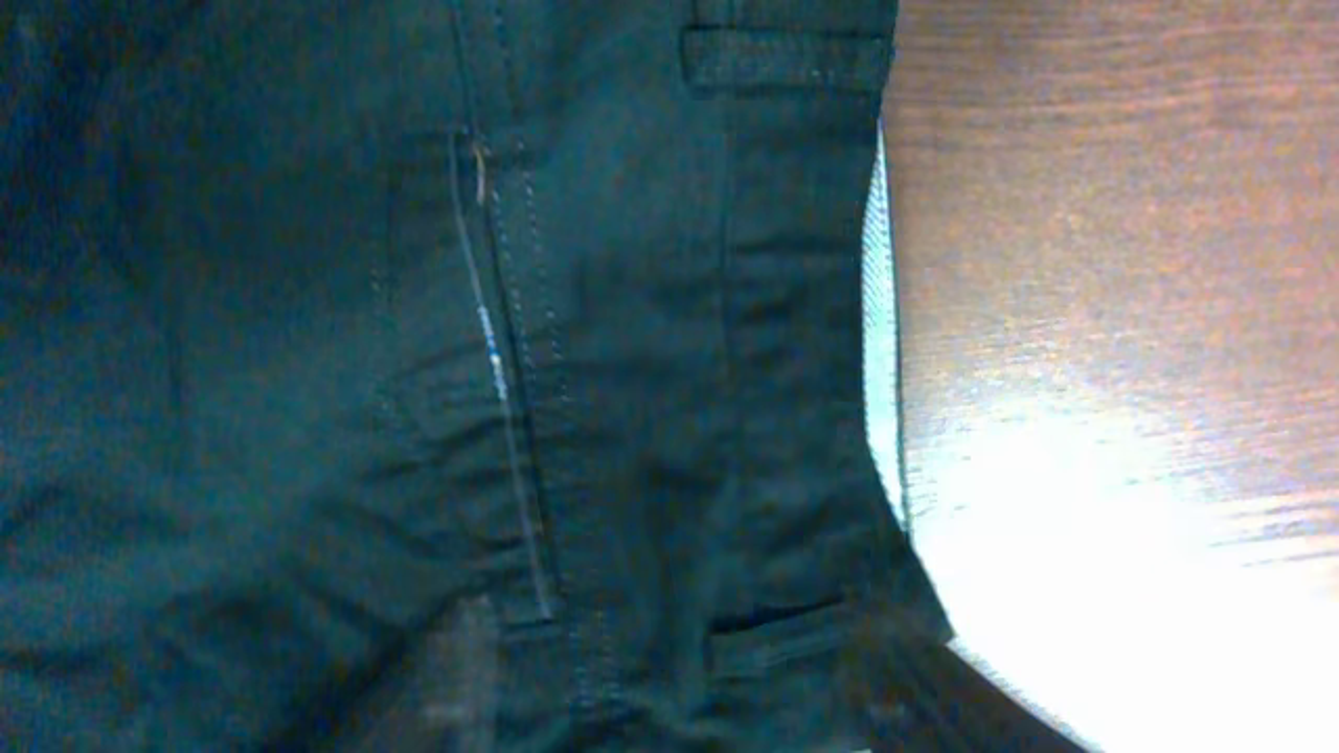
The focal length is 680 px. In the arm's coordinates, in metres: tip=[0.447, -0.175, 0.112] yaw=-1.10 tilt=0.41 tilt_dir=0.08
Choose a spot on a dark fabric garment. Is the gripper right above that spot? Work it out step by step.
Dark fabric garment: pixel (277, 492)
Going straight down, the gripper lands at: (607, 451)
Offset right in the image ≈ -0.100 m
Offset up in the image ≈ -0.011 m
Image right, in the arm's axes = (cos(yaw), sin(yaw)) = (cos(-1.10), sin(-1.10)) = (0.454, -0.891)
Image up, in the arm's axes = (-sin(yaw), cos(yaw)) = (0.891, 0.454)
Move = offset right × image right + offset up × image up = -0.100 × (0.454, -0.891) + (-0.011) × (0.891, 0.454) = (-0.055, 0.084) m
Goal = tip + move = (0.447, -0.175) + (-0.055, 0.084) = (0.392, -0.091) m
Distance to move = √((-0.055)² + 0.084²) = 0.100 m
Lined up (within 0.02 m)? 0.100 ≥ 0.02, so no
